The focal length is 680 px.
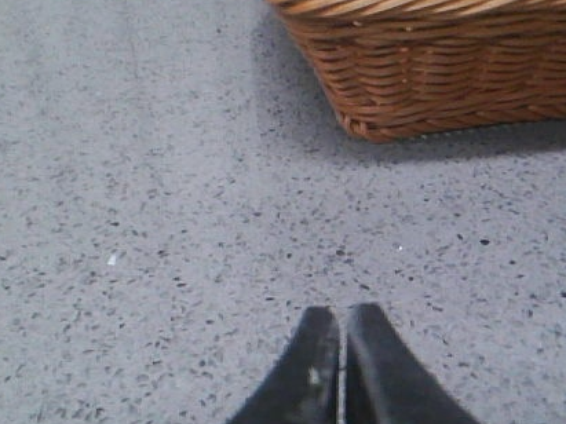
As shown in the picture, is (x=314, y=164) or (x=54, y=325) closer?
(x=54, y=325)

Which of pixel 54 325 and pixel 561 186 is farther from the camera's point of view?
pixel 561 186

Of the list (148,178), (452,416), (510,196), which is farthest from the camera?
(148,178)

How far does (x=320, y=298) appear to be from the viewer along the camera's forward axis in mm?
194

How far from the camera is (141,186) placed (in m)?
0.24

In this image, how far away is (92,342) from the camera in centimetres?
18.6

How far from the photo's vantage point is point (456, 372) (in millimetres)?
169

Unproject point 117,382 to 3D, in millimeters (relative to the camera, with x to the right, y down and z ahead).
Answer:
(-41, 42, 175)

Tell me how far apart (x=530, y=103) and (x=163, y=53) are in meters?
0.18

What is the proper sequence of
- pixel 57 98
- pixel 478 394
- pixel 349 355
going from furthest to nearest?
pixel 57 98, pixel 478 394, pixel 349 355

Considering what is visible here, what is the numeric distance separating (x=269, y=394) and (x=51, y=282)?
139 millimetres

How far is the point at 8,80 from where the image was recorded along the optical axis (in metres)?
0.32

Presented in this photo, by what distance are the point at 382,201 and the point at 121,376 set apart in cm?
10.1

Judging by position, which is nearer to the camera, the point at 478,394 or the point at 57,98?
the point at 478,394

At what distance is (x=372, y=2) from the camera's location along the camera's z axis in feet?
0.65

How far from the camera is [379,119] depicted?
25.0 cm

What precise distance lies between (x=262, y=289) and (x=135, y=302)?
1.40 inches

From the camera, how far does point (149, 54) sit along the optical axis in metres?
0.34

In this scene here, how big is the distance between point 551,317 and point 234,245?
9.6 cm

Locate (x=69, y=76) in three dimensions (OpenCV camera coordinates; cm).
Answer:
(-9.9, -6.3, 32.4)

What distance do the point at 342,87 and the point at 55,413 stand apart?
0.14 meters

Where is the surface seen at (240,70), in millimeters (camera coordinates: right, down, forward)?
(-20, -66, 320)

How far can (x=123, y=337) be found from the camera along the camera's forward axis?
0.19 metres
